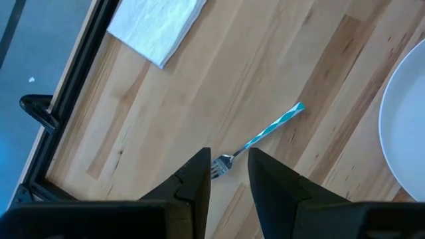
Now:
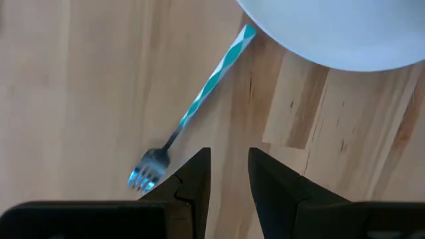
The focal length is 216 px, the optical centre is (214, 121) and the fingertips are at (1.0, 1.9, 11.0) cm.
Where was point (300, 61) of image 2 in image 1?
[328, 131]
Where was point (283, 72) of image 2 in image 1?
[315, 135]
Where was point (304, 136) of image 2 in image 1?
[321, 179]
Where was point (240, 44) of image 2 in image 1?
[293, 112]
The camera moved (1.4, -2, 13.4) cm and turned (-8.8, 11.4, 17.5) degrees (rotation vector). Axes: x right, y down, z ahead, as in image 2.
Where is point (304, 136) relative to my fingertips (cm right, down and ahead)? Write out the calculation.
In image 1: (321, 179)
Lens distortion: small, but the point shifts too little to triangulate reliably
Depth by eye ≈ 20.8 cm
Right of the camera = (x - centre x) × depth / focal length = (304 - 214) × 20.8 / 216 = 8.7 cm
Down from the camera = (y - centre y) × depth / focal length = (136 - 121) × 20.8 / 216 = 1.4 cm
From the fingertips = (right, down, depth) - fingertips = (8.7, 1.4, 20.8) - (1.0, 1.9, 11.0) = (7.7, -0.5, 9.8) cm
Between the fingers? no
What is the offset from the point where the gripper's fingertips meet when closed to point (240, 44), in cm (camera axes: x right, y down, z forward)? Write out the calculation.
In image 1: (293, 112)
Lens distortion: small
Corrected for the turn = (293, 112) rotated by (8.8, -11.4, -17.5) degrees = (238, 63)
Shift in y = 63 - 44 = 19 px
Pixels from centre = 63 - 121 = -58 px
Depth = (focal length × move down - pixels from centre × move ahead) / shift = (216 × (-2) - (-58) × 13.4) / 19 = (-432 - (-777.2)) / 19 = 345.2 / 19 = 18.2 cm
Right of the camera = (x - centre x) × depth / focal length = (240 - 214) × 18.2 / 216 = 2.2 cm
Down from the camera = (y - centre y) × depth / focal length = (44 - 121) × 18.2 / 216 = -6.5 cm
From the fingertips = (right, down, depth) - fingertips = (2.2, -6.5, 18.2) - (1.0, 1.9, 11.0) = (1.2, -8.4, 7.2) cm
Between the fingers? no
